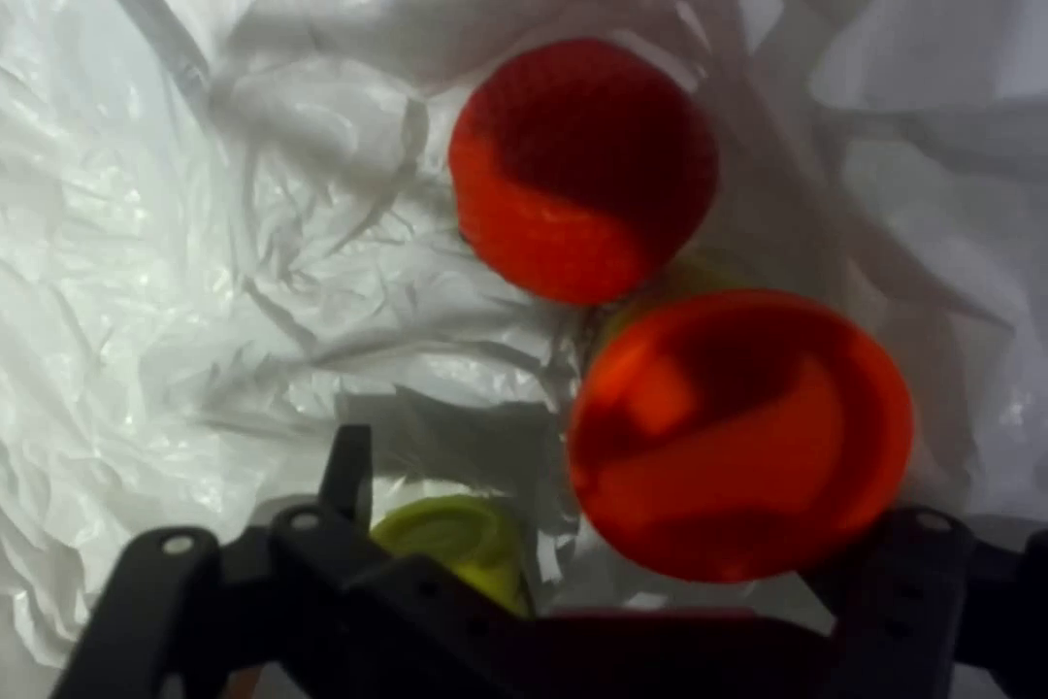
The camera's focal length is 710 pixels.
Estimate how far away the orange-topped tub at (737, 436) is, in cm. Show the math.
True span ≈ 5.2 cm
Edge pixels: (568, 452), (912, 418)
Apparent span = √((912 − 568)² + (452 − 418)²) = 346 px
Distance = focal length × true span / apparent span = 710 × 5.2 / 346 = 10.7 cm
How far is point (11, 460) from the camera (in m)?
0.182
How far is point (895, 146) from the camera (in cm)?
11.6
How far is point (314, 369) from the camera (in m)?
0.164
